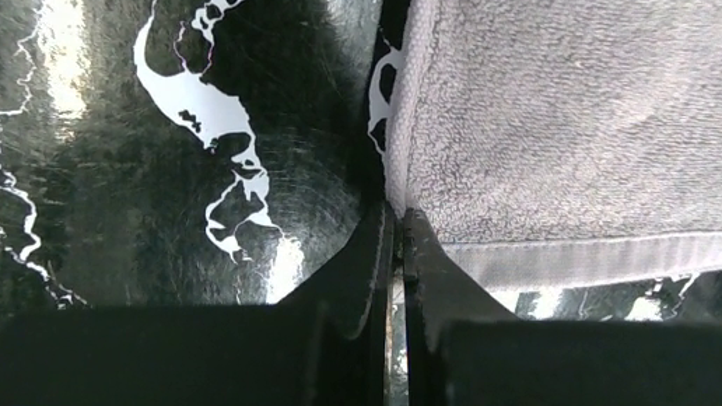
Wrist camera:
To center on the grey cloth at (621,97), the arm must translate right.
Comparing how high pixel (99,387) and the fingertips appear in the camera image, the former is lower.
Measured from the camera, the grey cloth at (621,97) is 6.5 in away.
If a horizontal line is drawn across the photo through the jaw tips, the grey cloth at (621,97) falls above it.
